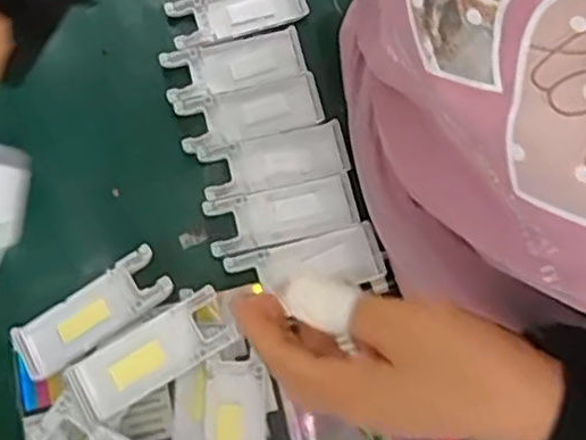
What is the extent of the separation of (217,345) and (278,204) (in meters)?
0.108

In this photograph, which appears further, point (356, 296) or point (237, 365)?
point (237, 365)

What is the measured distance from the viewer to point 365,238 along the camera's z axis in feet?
1.680

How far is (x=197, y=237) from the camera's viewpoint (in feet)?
1.675

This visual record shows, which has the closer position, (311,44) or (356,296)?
(356,296)

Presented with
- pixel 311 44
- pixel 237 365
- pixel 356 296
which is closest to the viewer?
pixel 356 296

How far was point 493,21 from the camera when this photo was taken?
0.222 meters

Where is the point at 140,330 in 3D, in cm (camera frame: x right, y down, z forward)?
(-10.1, 7.1, 47.4)

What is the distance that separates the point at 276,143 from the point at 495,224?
264 mm

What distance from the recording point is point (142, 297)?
48.2 centimetres

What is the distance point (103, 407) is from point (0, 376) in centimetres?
8.2

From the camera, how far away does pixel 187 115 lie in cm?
51.7

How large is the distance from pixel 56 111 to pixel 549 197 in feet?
1.278

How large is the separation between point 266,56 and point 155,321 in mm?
209

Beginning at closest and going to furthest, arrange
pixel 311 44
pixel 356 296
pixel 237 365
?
pixel 356 296 < pixel 237 365 < pixel 311 44

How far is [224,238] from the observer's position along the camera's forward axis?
0.504 metres

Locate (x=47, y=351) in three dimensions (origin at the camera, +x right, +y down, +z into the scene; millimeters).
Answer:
(-163, 86, 474)

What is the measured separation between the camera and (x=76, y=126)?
0.517 metres

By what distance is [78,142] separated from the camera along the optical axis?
0.517 meters

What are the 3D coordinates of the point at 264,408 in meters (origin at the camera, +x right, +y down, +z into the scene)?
(-0.020, 0.121, 0.486)

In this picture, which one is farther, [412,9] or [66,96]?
[66,96]

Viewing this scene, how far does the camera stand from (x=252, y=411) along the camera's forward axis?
484 millimetres
